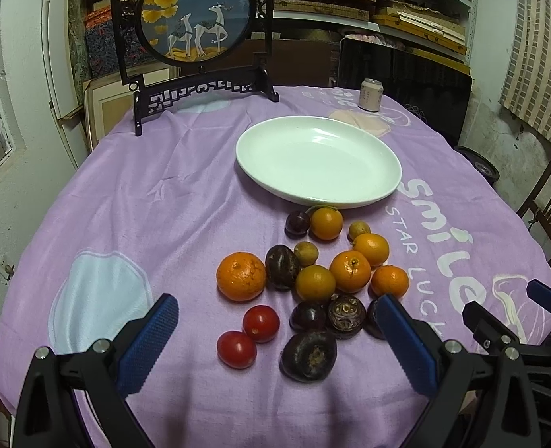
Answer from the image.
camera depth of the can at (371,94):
0.574 m
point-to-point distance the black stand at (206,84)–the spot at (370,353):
0.671 m
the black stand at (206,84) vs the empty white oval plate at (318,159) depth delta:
0.172 m
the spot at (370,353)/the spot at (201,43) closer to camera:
the spot at (370,353)
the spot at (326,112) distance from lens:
0.566 m
